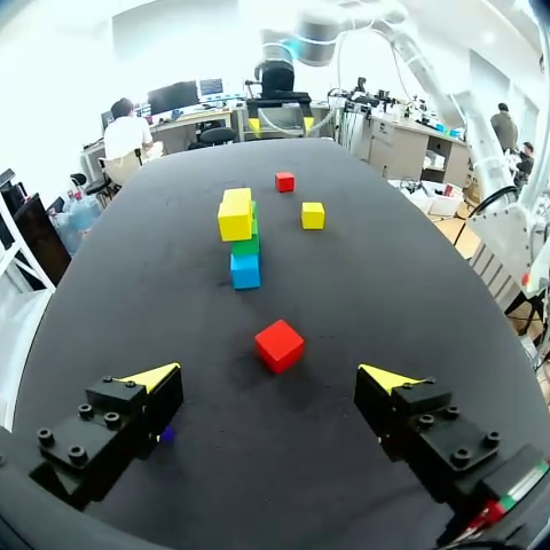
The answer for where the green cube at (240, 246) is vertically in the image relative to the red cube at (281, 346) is up.
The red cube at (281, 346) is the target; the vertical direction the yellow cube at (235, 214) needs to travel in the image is down.
